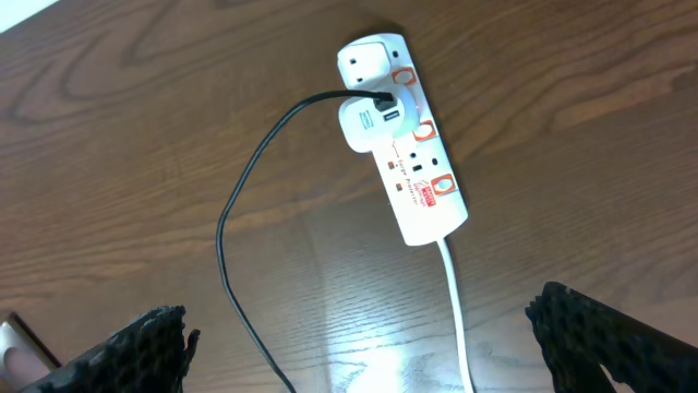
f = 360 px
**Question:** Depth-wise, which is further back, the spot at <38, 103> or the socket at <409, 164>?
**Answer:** The spot at <38, 103>

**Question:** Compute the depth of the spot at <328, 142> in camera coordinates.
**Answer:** 38 cm

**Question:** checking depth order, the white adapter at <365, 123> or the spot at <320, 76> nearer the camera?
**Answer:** The white adapter at <365, 123>

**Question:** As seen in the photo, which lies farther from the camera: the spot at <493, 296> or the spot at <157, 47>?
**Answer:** The spot at <157, 47>

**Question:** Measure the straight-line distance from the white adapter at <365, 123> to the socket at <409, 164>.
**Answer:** 6 cm

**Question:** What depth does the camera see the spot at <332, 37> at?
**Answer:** 37 cm

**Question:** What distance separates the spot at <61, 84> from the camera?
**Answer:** 44 cm

